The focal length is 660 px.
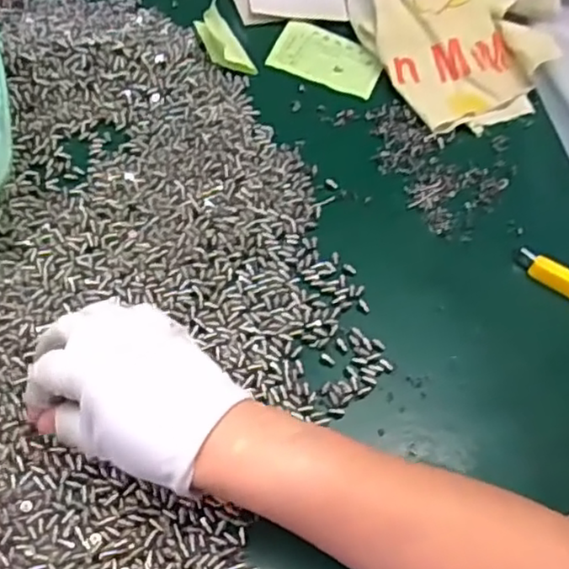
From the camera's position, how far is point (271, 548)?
346 millimetres

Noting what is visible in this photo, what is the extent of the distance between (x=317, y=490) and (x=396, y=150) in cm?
32.1

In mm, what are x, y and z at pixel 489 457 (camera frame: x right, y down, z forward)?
(121, 105, 395)

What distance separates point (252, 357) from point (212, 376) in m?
0.08

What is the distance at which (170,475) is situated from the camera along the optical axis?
1.003ft

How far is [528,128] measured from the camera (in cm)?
59.2

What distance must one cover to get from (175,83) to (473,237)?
0.26 metres

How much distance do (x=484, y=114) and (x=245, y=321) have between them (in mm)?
291

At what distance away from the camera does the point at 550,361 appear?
0.46 m

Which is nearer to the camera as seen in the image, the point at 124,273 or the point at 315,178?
the point at 124,273

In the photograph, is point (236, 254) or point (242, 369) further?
point (236, 254)

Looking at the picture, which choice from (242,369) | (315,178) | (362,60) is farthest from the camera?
(362,60)

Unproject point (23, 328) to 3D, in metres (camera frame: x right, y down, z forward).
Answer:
(-0.163, 0.028, 0.395)

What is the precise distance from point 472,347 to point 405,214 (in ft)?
0.39

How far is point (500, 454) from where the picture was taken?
0.40 metres

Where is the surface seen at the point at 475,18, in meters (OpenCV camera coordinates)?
(0.162, -0.225, 0.623)

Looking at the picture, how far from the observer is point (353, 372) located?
0.42 m

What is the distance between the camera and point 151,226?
0.46 metres

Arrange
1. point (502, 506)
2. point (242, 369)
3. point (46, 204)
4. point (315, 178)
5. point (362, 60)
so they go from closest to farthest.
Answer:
point (502, 506) → point (242, 369) → point (46, 204) → point (315, 178) → point (362, 60)

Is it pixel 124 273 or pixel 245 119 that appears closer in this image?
pixel 124 273

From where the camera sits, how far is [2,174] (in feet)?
1.24

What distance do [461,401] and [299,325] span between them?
0.11 m

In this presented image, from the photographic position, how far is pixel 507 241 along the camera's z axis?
51.0 cm
